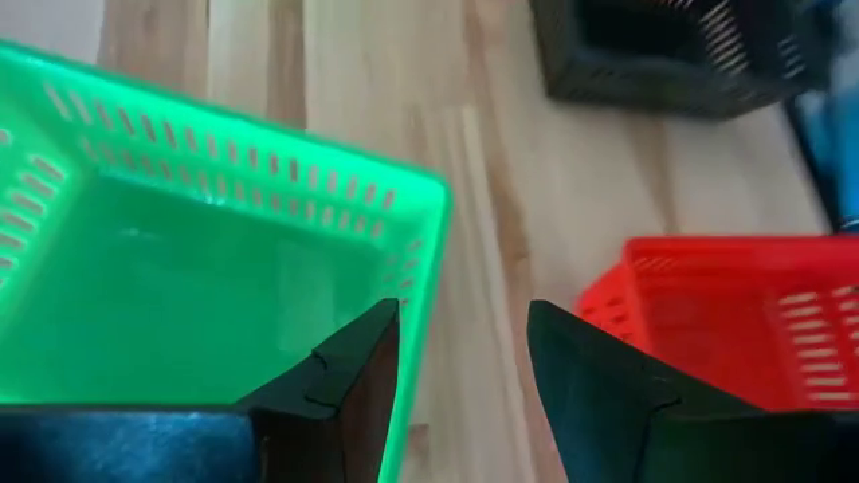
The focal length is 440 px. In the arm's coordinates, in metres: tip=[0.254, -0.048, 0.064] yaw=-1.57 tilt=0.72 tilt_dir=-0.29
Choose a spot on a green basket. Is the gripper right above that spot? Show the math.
Green basket: at (210, 234)
Spot straight below the gripper: (410, 353)
Error right in the picture ~ -0.086 m
Error up in the picture ~ 0.046 m
Picture right, in the arm's axes = (cos(yaw), sin(yaw)) = (cos(-1.57), sin(-1.57)) = (0.001, -1.000)
Picture up, in the arm's axes = (-sin(yaw), cos(yaw)) = (1.000, 0.001)
Move = error right * picture right + error up * picture up = -0.086 * (0.001, -1.000) + 0.046 * (1.000, 0.001) = (0.046, 0.086) m
Target = tip + move = (0.254, -0.048) + (0.046, 0.086) = (0.300, 0.038) m
Length of the move = sqrt(0.046**2 + 0.086**2) = 0.098 m
Lined up (within 0.02 m)? 0.098 >= 0.02, so no
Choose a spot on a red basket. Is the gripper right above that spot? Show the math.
Red basket: at (734, 307)
Spot straight below the gripper: (410, 353)
Error right in the picture ~ 0.178 m
Error up in the picture ~ 0.026 m
Picture right, in the arm's axes = (cos(yaw), sin(yaw)) = (cos(-1.57), sin(-1.57)) = (0.001, -1.000)
Picture up, in the arm's axes = (-sin(yaw), cos(yaw)) = (1.000, 0.001)
Move = error right * picture right + error up * picture up = 0.178 * (0.001, -1.000) + 0.026 * (1.000, 0.001) = (0.026, -0.178) m
Target = tip + move = (0.254, -0.048) + (0.026, -0.178) = (0.280, -0.226) m
Length of the move = sqrt(0.026**2 + (-0.178)**2) = 0.180 m
Lined up (within 0.02 m)? 0.180 >= 0.02, so no
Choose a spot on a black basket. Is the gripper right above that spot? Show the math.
Black basket: at (695, 38)
Spot straight below the gripper: (410, 353)
Error right in the picture ~ 0.201 m
Error up in the picture ~ 0.219 m
Picture right, in the arm's axes = (cos(yaw), sin(yaw)) = (cos(-1.57), sin(-1.57)) = (0.001, -1.000)
Picture up, in the arm's axes = (-sin(yaw), cos(yaw)) = (1.000, 0.001)
Move = error right * picture right + error up * picture up = 0.201 * (0.001, -1.000) + 0.219 * (1.000, 0.001) = (0.219, -0.201) m
Target = tip + move = (0.254, -0.048) + (0.219, -0.201) = (0.473, -0.249) m
Length of the move = sqrt(0.219**2 + (-0.201)**2) = 0.297 m
Lined up (within 0.02 m)? 0.297 >= 0.02, so no
